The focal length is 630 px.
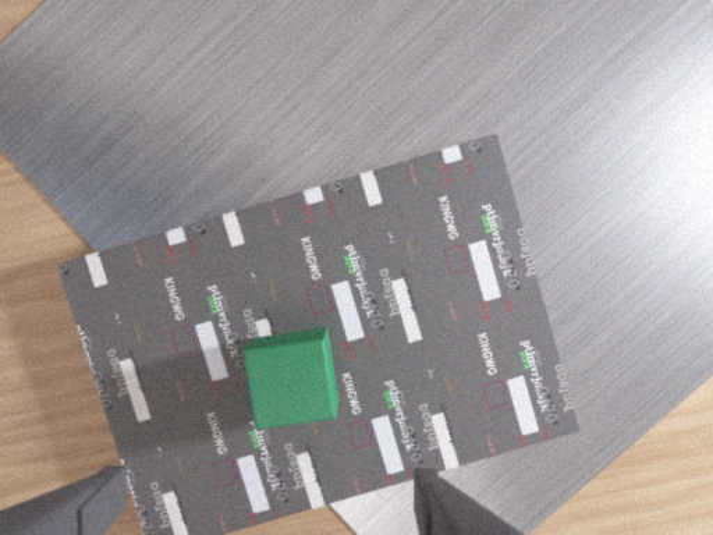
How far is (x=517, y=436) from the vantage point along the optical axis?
33.3cm

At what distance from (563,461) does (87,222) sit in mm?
292

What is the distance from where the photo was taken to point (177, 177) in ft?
1.121

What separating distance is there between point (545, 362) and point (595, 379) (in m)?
0.040

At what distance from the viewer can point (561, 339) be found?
348 millimetres

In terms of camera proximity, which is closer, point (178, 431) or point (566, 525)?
point (178, 431)

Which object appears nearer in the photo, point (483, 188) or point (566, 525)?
point (483, 188)

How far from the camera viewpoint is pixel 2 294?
34.7cm

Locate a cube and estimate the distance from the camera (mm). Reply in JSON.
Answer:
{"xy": [291, 378], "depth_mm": 292}

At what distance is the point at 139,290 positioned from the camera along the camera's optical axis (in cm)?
32.8

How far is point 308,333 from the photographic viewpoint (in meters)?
0.314

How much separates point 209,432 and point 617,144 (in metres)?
0.266

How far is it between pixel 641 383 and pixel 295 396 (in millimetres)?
194

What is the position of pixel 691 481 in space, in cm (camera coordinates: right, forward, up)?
(18.7, 35.5, -12.0)

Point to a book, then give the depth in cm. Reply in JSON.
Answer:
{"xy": [389, 311], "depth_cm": 32.9}

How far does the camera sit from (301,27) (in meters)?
0.337

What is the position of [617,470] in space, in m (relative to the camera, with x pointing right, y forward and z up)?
(0.146, 0.355, -0.113)

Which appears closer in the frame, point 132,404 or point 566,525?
point 132,404

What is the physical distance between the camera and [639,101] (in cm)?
34.1
